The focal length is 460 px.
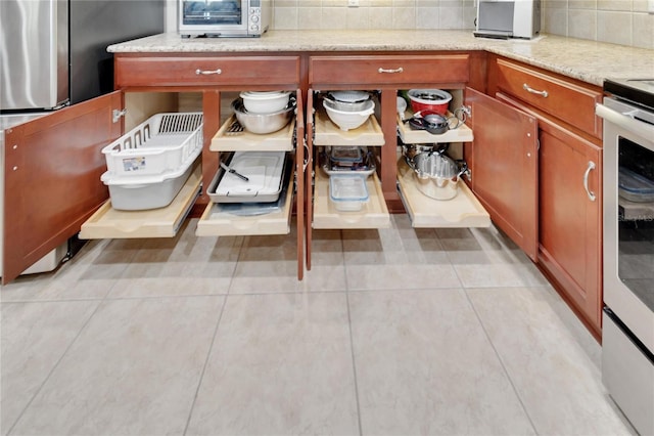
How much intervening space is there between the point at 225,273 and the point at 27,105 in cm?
98

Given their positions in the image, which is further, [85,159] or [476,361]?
[85,159]

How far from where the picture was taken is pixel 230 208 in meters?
1.97

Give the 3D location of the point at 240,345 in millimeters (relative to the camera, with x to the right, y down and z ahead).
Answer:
(-274, 404, 1456)

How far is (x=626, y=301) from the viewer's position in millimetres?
1109

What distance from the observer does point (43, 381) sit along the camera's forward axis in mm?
1300

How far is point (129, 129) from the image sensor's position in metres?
2.16

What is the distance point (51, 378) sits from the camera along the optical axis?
1.31 metres

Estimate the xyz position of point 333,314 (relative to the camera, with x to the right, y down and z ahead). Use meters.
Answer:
(0.02, 0.34, 1.61)

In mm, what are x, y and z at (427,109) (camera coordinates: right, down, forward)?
(494, -534, 2250)

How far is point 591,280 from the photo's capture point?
1.34 meters

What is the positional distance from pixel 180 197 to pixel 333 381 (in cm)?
120

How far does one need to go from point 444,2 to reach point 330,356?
2279 millimetres

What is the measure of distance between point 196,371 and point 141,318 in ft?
1.23

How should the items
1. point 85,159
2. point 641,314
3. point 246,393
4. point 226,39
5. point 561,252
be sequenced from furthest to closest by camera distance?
point 226,39 → point 85,159 → point 561,252 → point 246,393 → point 641,314

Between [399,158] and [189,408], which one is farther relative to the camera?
[399,158]

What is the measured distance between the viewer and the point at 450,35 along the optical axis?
2439 millimetres

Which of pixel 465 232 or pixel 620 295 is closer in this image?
pixel 620 295

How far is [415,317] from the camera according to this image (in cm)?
159

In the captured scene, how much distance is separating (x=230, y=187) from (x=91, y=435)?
43.9 inches

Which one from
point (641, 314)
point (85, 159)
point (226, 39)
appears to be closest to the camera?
point (641, 314)

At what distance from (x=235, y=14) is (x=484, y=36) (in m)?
1.24

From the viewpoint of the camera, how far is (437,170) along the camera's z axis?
233 centimetres
